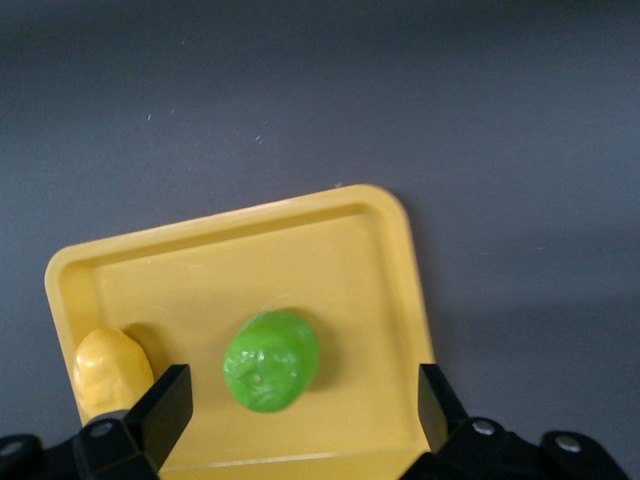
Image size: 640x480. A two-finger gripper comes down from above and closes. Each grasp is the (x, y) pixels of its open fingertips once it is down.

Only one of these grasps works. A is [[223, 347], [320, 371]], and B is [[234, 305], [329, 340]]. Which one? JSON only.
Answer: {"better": "A", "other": "slips"}

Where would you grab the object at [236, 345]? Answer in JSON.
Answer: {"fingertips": [[225, 330], [318, 394]]}

